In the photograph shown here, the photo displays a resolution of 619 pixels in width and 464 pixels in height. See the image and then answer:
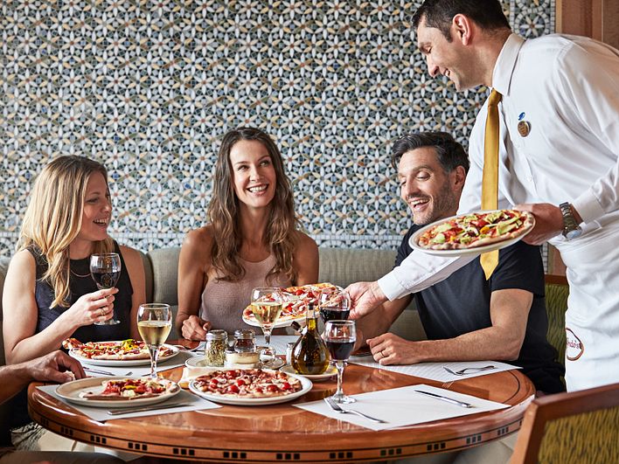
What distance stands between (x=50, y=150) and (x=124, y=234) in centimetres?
63

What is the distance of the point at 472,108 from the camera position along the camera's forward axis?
163 inches

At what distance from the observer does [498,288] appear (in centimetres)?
265

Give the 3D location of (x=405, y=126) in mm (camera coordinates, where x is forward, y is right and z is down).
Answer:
(4133, 530, -586)

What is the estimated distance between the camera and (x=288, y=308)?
2603 millimetres

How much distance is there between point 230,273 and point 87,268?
2.10 feet

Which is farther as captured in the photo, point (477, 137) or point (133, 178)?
point (133, 178)

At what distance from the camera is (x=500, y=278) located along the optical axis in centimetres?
266

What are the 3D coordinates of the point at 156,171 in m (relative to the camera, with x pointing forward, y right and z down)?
(4.15, -0.86, -0.34)

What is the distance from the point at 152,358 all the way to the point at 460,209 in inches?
49.2

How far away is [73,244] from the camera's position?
2.86 m

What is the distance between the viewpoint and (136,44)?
413cm

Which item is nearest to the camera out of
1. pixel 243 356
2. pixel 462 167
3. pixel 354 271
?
pixel 243 356

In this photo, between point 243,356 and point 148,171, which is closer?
point 243,356

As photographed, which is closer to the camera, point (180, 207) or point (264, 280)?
point (264, 280)

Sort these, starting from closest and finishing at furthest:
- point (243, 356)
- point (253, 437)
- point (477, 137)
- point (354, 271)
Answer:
point (253, 437), point (243, 356), point (477, 137), point (354, 271)

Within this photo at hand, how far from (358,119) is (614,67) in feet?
7.19

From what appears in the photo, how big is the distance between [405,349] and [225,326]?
1.15 metres

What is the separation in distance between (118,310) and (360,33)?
2.13 metres

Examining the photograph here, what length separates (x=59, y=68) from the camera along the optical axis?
4.14m

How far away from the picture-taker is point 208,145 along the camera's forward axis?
4.15m

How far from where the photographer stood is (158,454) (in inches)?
61.1

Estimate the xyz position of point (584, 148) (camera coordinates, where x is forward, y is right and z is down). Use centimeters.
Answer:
(210, 77, -23)
